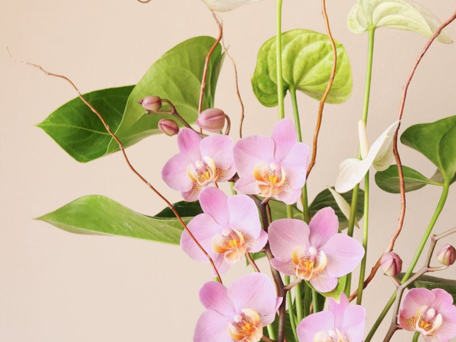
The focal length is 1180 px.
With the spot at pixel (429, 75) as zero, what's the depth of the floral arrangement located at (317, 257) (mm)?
-359

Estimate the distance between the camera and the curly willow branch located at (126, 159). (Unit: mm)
830

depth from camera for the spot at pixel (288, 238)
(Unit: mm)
808

